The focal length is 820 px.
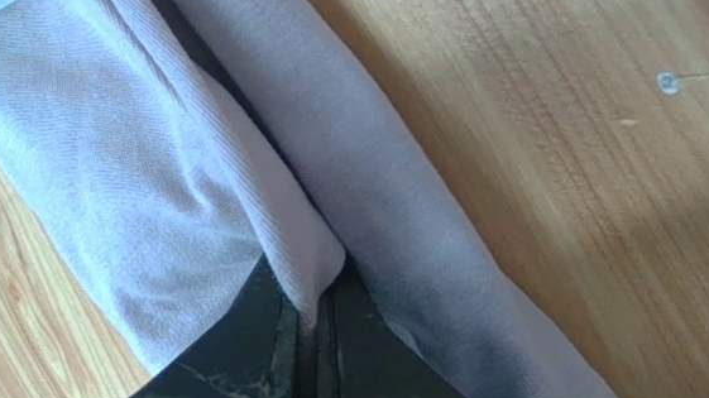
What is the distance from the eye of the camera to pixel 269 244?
127mm

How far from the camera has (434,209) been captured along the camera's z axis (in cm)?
13.0

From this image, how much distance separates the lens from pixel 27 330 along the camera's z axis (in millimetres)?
223

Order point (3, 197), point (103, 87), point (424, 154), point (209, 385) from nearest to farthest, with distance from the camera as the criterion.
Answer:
point (209, 385), point (424, 154), point (103, 87), point (3, 197)

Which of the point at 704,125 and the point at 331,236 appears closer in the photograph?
the point at 704,125

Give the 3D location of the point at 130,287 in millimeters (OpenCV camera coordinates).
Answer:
(-44, 17, 158)

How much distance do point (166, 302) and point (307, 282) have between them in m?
0.045

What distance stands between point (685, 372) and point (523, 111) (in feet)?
0.151

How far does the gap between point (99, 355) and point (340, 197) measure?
0.106 m

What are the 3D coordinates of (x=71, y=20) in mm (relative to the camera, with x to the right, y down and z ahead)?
(-54, -34, 152)

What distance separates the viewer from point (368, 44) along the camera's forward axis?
0.134 m

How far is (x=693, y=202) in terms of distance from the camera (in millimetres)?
115

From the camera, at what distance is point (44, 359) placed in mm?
224

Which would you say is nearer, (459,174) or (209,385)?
(209,385)

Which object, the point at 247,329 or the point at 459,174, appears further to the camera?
the point at 459,174

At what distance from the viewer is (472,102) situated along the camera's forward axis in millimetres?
128

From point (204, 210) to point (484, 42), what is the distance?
0.189 feet

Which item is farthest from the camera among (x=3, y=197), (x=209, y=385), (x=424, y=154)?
(x=3, y=197)

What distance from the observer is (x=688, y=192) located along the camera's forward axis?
0.115 m

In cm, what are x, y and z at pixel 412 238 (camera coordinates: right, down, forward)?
(0.9, 0.6, 13.1)

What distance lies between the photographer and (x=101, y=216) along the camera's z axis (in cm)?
15.7
